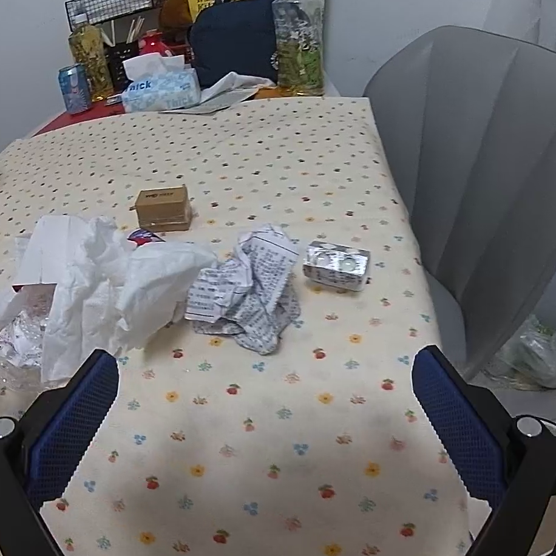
Is the width of the small brown box at pixel x=164, y=209 above 0.02 m?
A) Yes B) No
A)

What's the camera's distance to the small brown box at pixel x=164, y=209?
A) 0.458 m B) 0.321 m
B)

